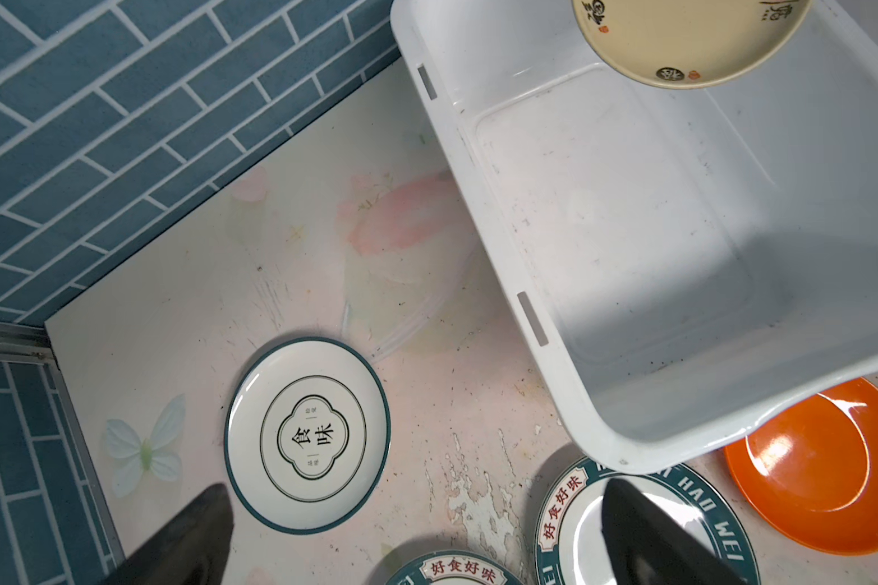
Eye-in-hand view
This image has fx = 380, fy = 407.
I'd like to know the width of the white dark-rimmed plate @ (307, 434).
I'd put it at 17.8 centimetres.
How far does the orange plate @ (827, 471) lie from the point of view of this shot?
The depth is 33.8 centimetres.
